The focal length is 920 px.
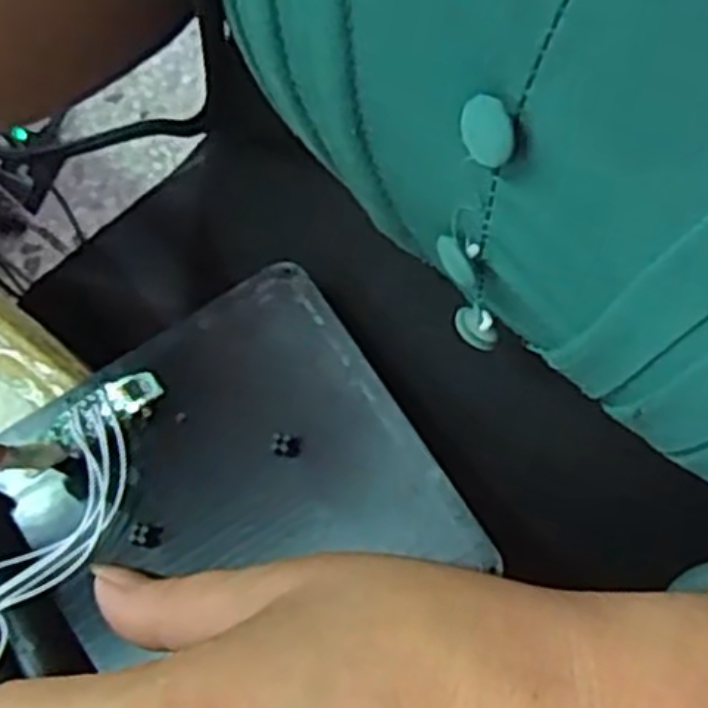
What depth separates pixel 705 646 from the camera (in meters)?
0.175

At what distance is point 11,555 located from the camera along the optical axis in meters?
0.255

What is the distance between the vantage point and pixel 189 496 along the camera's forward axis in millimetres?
258

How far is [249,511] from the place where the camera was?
0.255 meters

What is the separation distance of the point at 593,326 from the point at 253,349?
0.115 meters

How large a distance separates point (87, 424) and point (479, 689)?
5.32 inches

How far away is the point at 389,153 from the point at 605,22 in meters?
0.058

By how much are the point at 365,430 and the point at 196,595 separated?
64mm

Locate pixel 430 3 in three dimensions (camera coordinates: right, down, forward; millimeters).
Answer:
(15, -60, 173)

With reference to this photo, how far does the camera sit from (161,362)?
0.886 feet

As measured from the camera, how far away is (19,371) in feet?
0.937

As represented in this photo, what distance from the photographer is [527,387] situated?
0.913 feet

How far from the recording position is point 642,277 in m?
0.163

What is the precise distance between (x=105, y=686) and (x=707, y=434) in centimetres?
12.0

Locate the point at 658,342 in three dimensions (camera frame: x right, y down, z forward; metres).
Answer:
(0.056, -0.002, 0.165)

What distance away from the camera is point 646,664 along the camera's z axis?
0.571ft

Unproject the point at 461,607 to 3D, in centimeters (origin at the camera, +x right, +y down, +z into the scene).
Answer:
(2.2, 5.1, 18.1)
